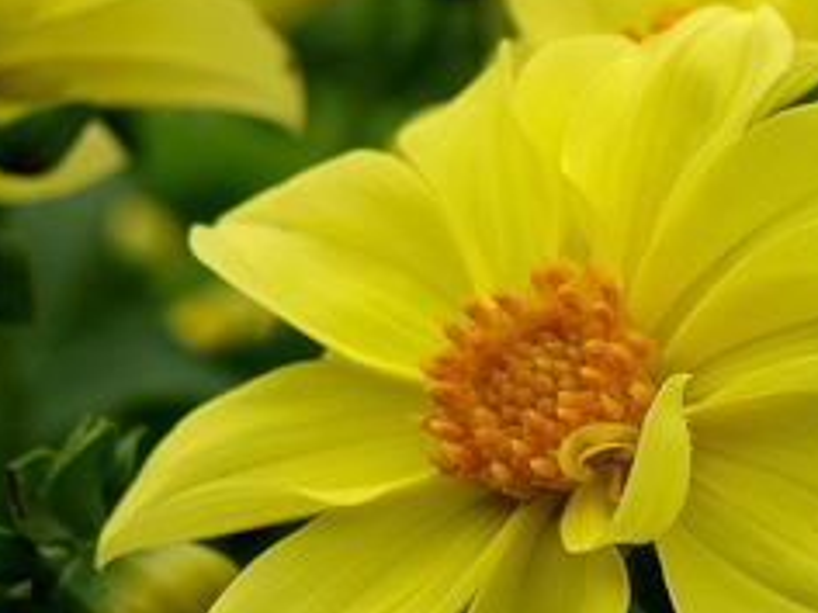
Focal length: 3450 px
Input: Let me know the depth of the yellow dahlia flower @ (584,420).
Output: Maybe 31.3 centimeters.
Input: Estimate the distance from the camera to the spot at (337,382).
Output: Roughly 32.8 centimeters.
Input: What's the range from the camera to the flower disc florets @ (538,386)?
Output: Around 31.3 centimeters.
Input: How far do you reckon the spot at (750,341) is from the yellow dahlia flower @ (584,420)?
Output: Estimated: 1.7 centimeters.
